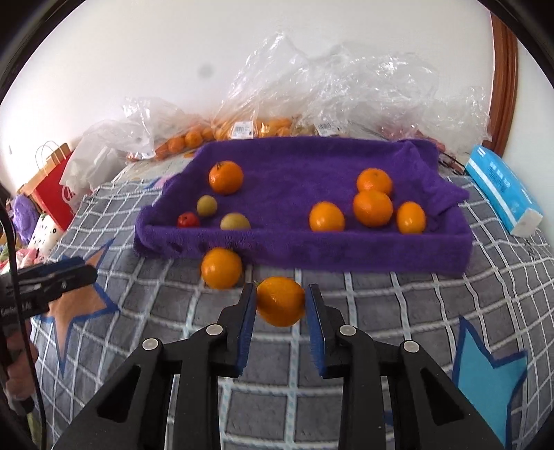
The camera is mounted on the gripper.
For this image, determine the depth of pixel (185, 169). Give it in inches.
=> 10.0in
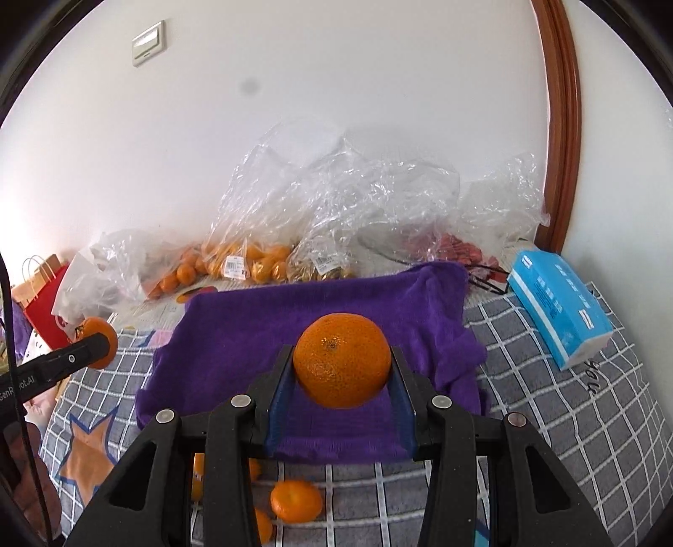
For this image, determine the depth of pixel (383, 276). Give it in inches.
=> 13.0in
